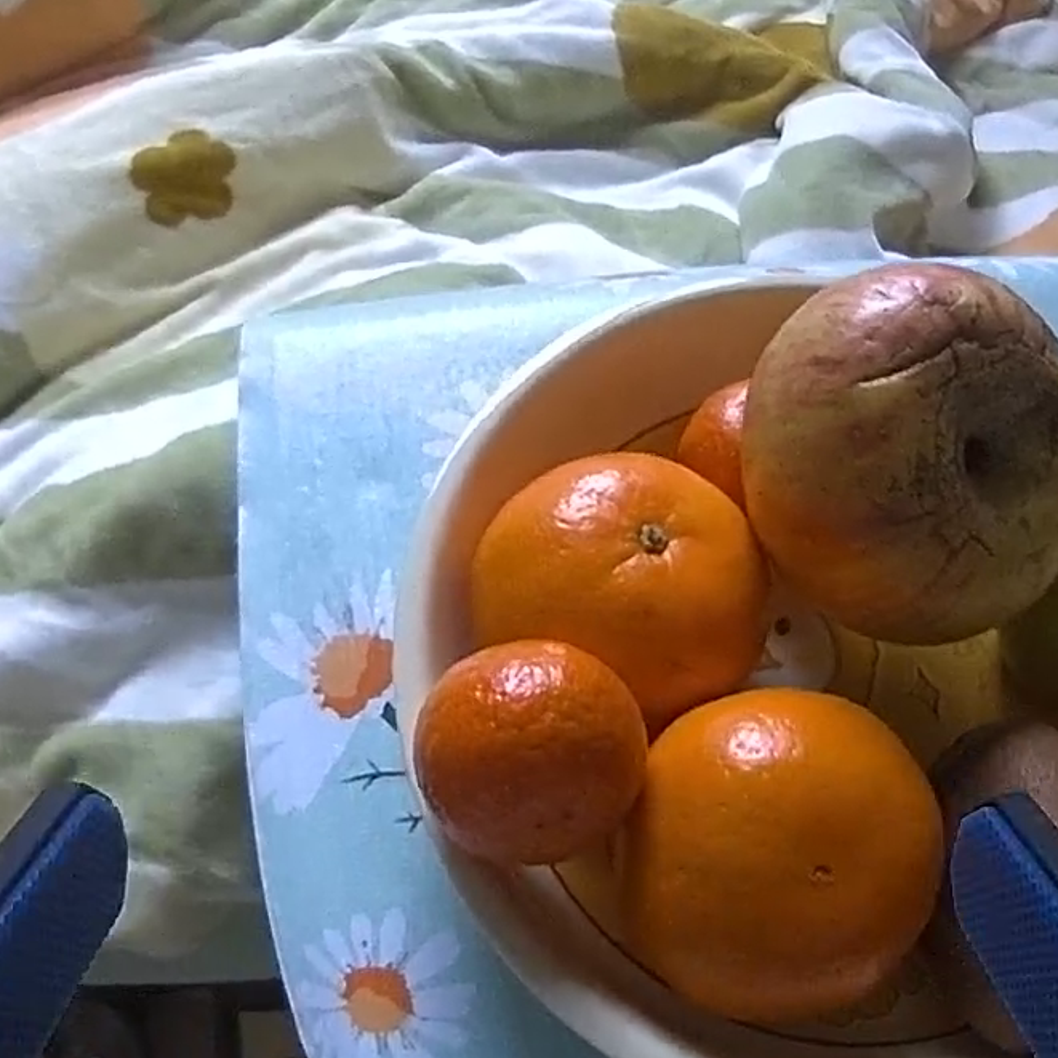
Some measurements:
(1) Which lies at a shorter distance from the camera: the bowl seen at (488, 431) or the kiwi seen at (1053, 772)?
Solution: the kiwi
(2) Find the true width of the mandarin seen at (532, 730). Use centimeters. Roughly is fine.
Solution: 4 centimeters
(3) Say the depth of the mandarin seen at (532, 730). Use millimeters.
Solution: 148 millimeters
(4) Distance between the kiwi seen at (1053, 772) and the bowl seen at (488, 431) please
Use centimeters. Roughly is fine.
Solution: 13 centimeters
